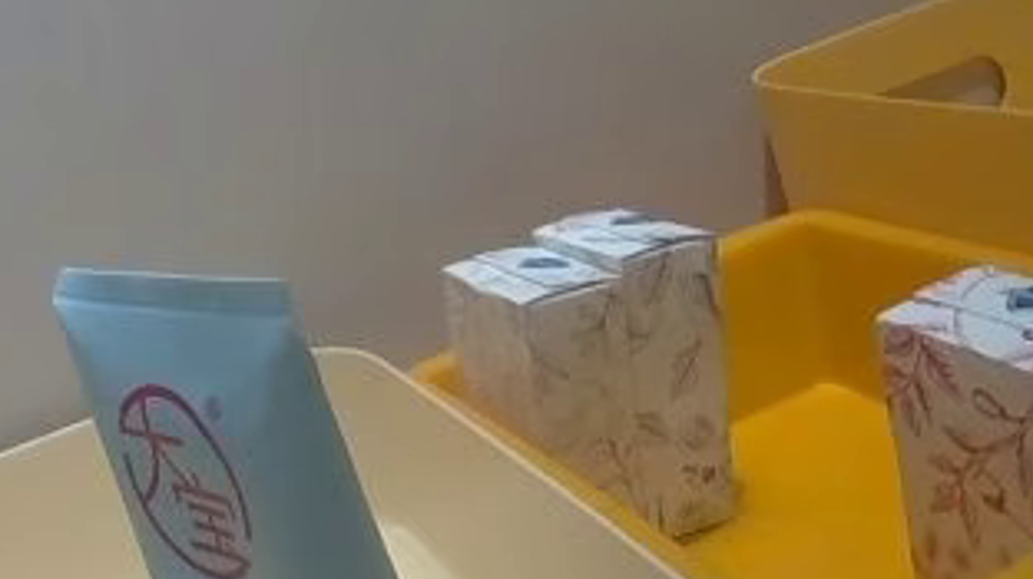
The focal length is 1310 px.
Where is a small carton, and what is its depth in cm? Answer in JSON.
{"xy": [663, 263], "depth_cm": 39.4}
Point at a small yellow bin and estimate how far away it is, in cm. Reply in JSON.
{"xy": [922, 137], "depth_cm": 42.4}
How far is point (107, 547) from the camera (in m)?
0.467
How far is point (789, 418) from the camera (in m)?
0.494
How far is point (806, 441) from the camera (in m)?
0.475
